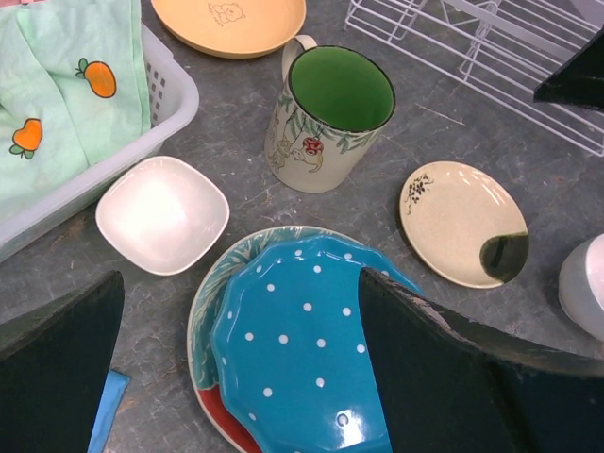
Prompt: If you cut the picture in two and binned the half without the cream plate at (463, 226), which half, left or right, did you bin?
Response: Left.

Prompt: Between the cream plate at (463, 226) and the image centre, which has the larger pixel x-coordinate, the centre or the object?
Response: The object.

